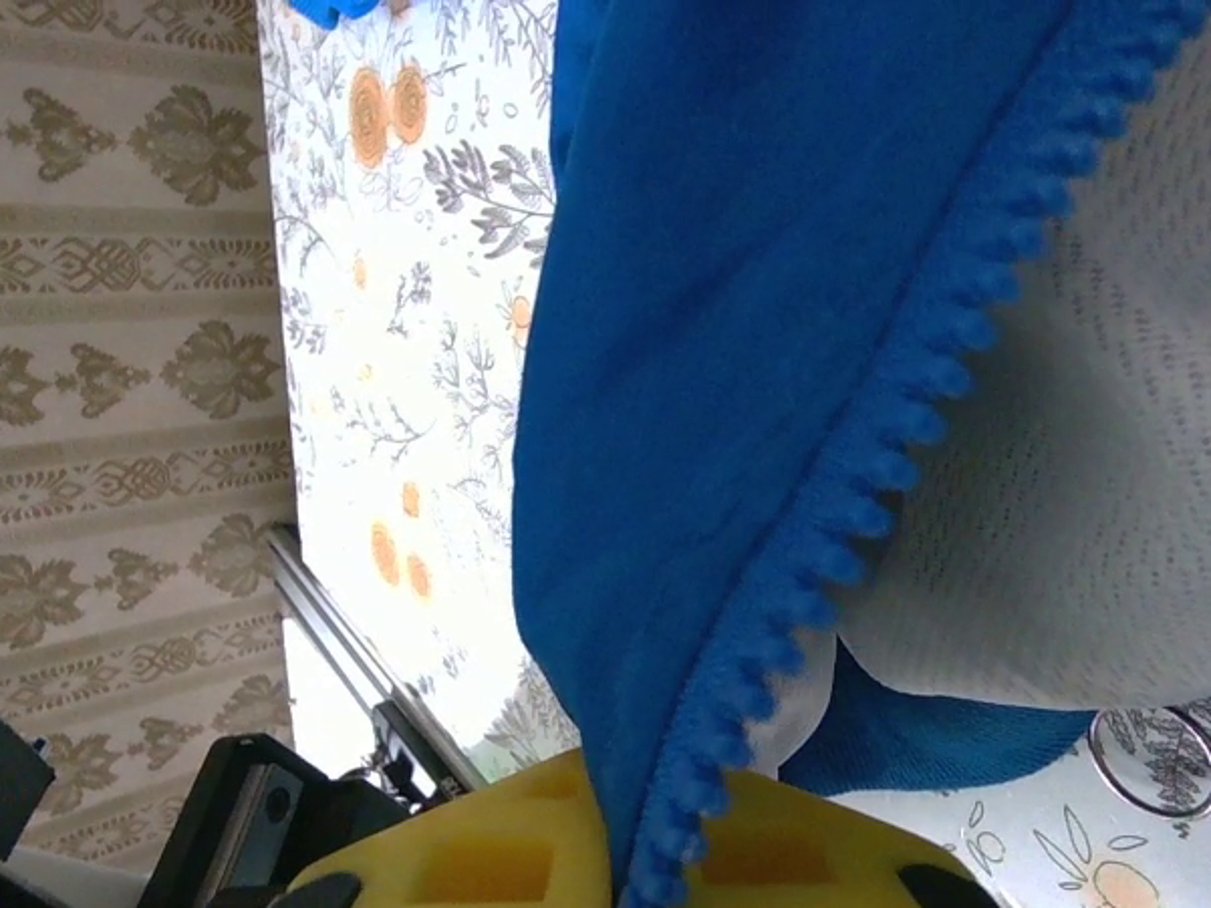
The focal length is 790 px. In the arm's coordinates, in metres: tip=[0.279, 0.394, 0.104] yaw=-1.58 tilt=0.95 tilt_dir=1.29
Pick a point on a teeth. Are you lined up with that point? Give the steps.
Teeth: at (883, 464)
Going straight down, the gripper lands at: (1007, 608)
Gap right in the picture ≈ 0.035 m, after correcting for the viewing angle (in raw pixels, the point is left of the landing spot)
Gap up in the picture ≈ 0.044 m
Picture right, in the arm's axes = (cos(yaw), sin(yaw)) = (cos(-1.58), sin(-1.58)) = (-0.009, -1.000)
Picture up, in the arm's axes = (-sin(yaw), cos(yaw)) = (1.000, -0.009)
Move = gap right × picture right + gap up × picture up = 0.035 × (-0.009, -1.000) + 0.044 × (1.000, -0.009) = (0.044, -0.035) m
Goal = tip + move = (0.279, 0.394) + (0.044, -0.035) = (0.323, 0.359) m
Distance to move = √(0.044² + (-0.035)²) = 0.056 m
Lined up (within 0.02 m)? 0.056 ≥ 0.02, so no
